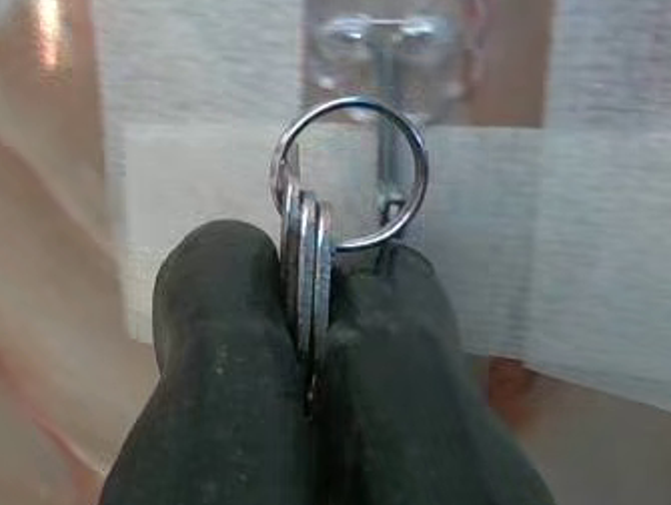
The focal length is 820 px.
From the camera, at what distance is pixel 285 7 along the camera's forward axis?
0.323ft

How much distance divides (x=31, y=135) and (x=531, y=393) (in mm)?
81

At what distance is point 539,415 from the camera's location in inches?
4.28

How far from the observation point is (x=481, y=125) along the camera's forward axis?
0.319 ft

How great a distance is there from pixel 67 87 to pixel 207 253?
0.034 metres

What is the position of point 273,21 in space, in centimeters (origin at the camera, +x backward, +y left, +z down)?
(-9.9, 0.8, -2.9)

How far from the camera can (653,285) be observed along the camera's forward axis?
99 mm

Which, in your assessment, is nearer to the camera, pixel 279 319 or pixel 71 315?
pixel 279 319

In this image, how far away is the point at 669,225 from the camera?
96mm

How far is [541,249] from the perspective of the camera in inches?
3.93

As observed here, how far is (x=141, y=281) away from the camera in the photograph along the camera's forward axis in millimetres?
122

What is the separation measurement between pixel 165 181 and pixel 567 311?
0.055m

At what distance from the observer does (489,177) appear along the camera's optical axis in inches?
3.88

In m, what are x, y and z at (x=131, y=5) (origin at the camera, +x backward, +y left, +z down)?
(-0.105, 0.027, -0.033)

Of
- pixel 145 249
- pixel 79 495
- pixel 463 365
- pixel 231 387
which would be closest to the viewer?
pixel 231 387

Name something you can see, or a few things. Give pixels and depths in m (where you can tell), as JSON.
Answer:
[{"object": "small clear hook", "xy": [393, 67]}, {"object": "keys", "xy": [307, 267], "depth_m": 0.100}, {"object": "ring", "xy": [349, 177]}]

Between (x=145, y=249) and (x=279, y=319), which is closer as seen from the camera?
(x=279, y=319)
